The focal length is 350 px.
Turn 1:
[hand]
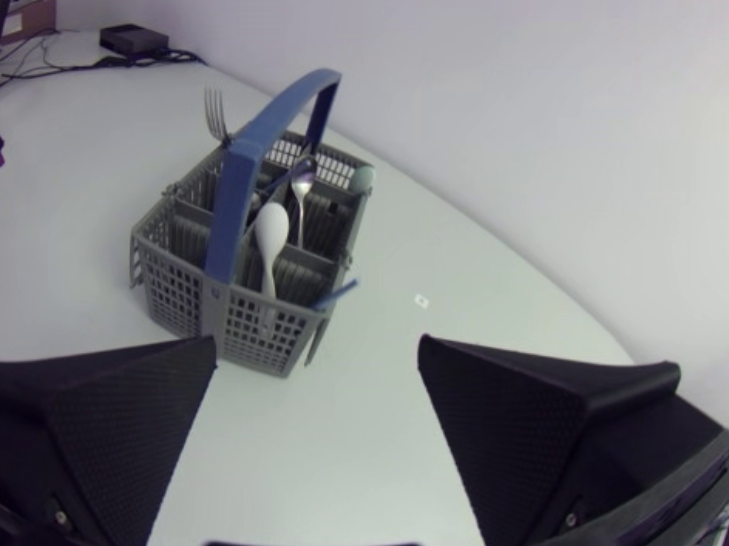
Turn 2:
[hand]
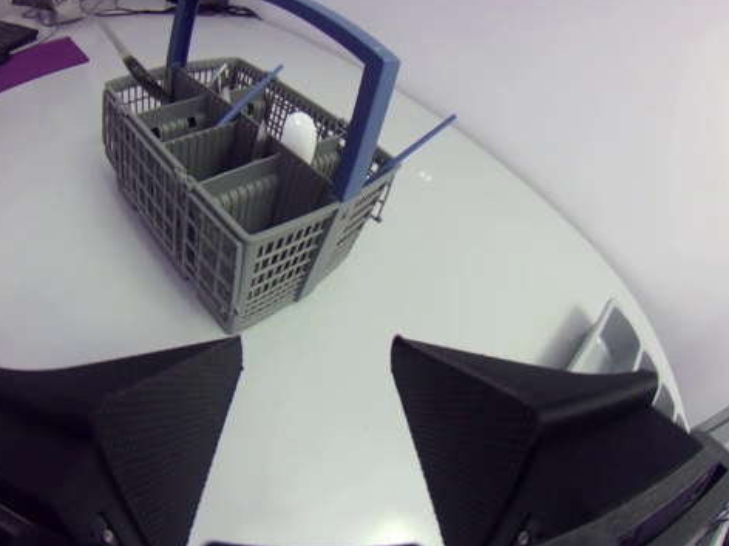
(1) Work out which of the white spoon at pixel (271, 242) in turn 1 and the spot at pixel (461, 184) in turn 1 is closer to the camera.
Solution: Of the white spoon at pixel (271, 242) in turn 1 and the spot at pixel (461, 184) in turn 1, nearest the camera position is the white spoon at pixel (271, 242) in turn 1.
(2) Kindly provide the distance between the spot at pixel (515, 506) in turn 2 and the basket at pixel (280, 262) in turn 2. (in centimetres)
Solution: Between the spot at pixel (515, 506) in turn 2 and the basket at pixel (280, 262) in turn 2, the distance is 18.0 cm.
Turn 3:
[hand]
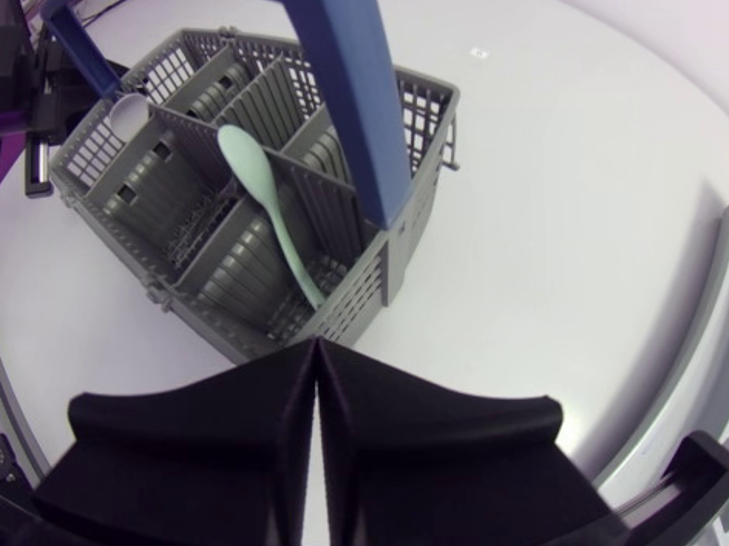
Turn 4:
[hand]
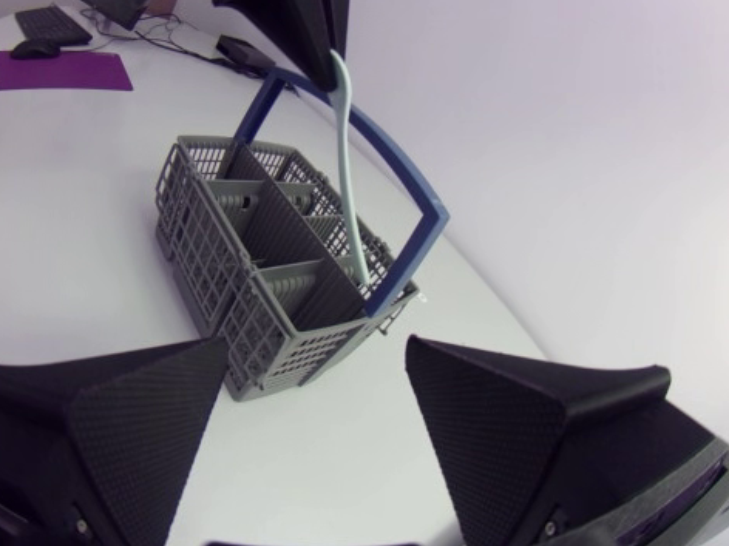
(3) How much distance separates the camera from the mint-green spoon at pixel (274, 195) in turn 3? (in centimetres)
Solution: The camera's distance to the mint-green spoon at pixel (274, 195) in turn 3 comes out to 14.3 cm.
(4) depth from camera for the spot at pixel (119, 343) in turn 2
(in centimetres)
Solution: The spot at pixel (119, 343) in turn 2 has a depth from the camera of 20.9 cm.
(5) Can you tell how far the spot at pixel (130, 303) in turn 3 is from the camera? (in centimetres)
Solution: Seen from the camera, the spot at pixel (130, 303) in turn 3 lies at a depth of 24.8 cm.
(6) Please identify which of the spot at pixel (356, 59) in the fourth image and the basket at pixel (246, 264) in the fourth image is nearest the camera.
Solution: Depth-wise, of the spot at pixel (356, 59) in the fourth image and the basket at pixel (246, 264) in the fourth image, the nearer is the basket at pixel (246, 264) in the fourth image.
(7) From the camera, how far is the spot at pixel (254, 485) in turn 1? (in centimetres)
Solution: Looking through the camera, the spot at pixel (254, 485) in turn 1 is about 23.2 cm away.
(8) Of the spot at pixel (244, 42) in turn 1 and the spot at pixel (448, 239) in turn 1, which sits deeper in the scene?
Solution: Of the spot at pixel (244, 42) in turn 1 and the spot at pixel (448, 239) in turn 1, the one sitting further away is the spot at pixel (244, 42) in turn 1.
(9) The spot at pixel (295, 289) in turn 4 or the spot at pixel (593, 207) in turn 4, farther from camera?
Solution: Of the two, the spot at pixel (295, 289) in turn 4 and the spot at pixel (593, 207) in turn 4, the farther is the spot at pixel (593, 207) in turn 4.
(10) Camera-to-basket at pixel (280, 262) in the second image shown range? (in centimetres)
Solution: In camera coordinates, the basket at pixel (280, 262) in the second image shown has a depth of 20.4 cm.
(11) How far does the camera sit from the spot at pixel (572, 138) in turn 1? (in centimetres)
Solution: Looking through the camera, the spot at pixel (572, 138) in turn 1 is about 48.0 cm away.
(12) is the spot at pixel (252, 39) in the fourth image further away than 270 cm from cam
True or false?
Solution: false
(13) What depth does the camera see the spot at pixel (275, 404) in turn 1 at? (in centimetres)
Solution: From where the picture was taken, the spot at pixel (275, 404) in turn 1 is about 28.6 cm away.
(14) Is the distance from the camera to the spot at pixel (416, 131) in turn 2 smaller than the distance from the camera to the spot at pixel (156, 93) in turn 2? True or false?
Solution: false
